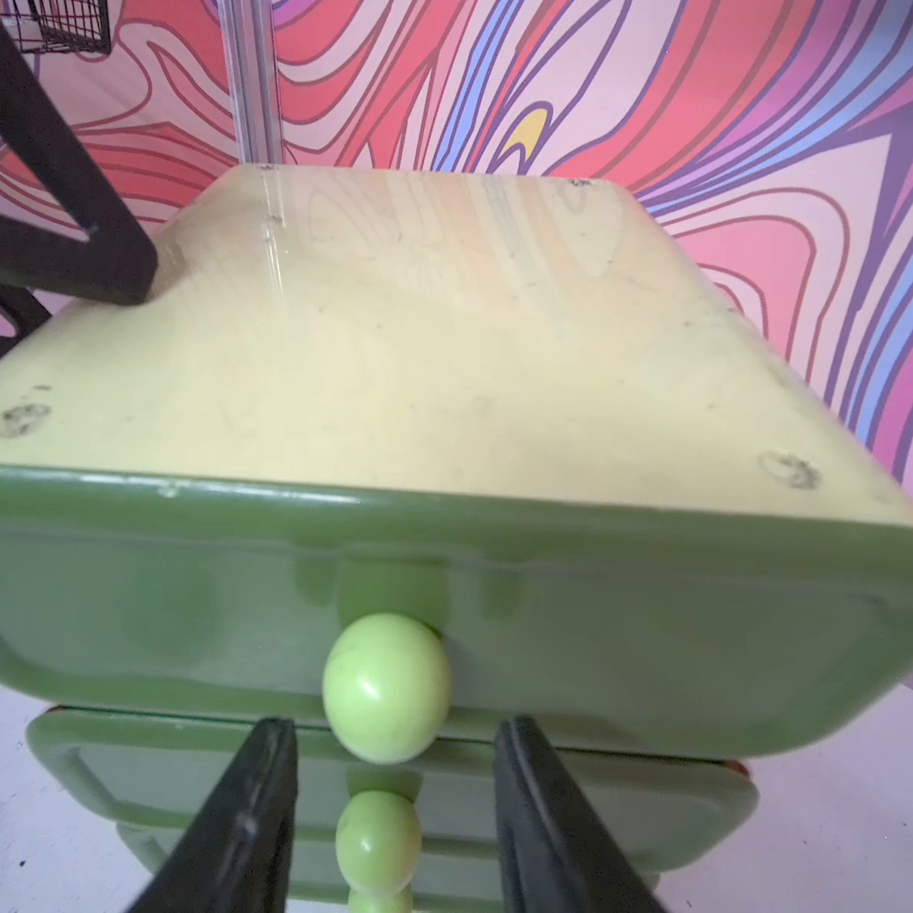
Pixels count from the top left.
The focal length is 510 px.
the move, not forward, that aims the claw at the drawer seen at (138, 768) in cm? 6.8cm left, 3.5cm down
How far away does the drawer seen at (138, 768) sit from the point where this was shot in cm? About 12.8cm
